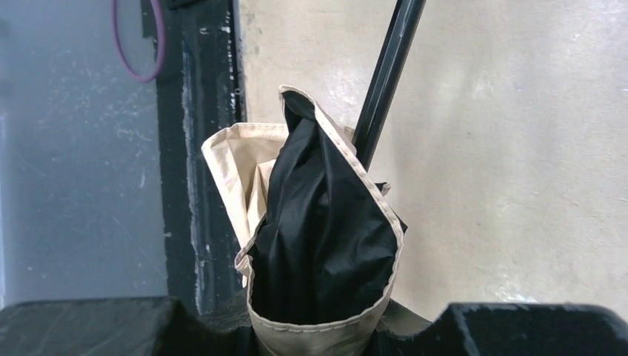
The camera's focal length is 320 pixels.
Give the depth of the spot at (345, 68) relative to the camera. A rough figure will do.

~28cm

Need depth of the spot at (443, 105) from the camera. A rough figure will do.

~25cm

Between the spot at (429, 185) and the spot at (318, 229), which is at greater depth?

The spot at (429, 185)

What's the camera depth reading for the spot at (182, 293)? A rough figure will do.

~36cm

How far away does the spot at (438, 259) sit from the point where this was shot? A rough figure will do.

~25cm

Camera-to-spot at (495, 72) range? A rough figure will do.

~23cm

I want to know how far the spot at (429, 185) is from the spot at (182, 293). A rough figure will do.

~29cm

